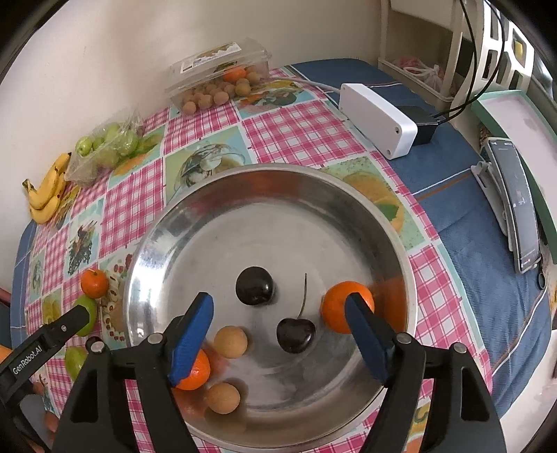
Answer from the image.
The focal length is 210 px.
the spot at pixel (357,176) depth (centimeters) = 20
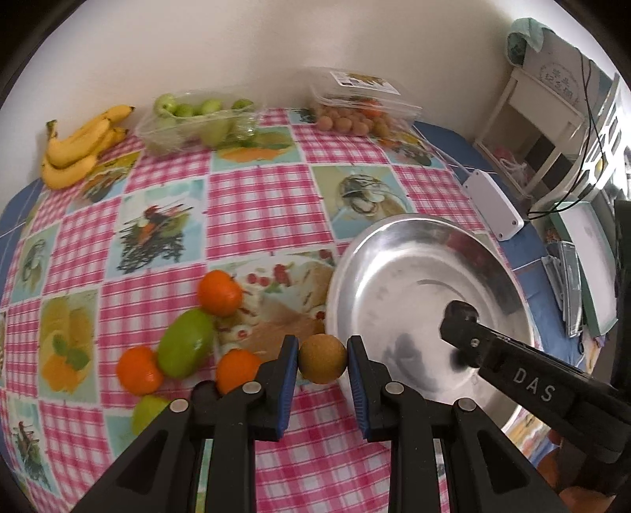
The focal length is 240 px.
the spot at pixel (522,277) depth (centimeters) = 26
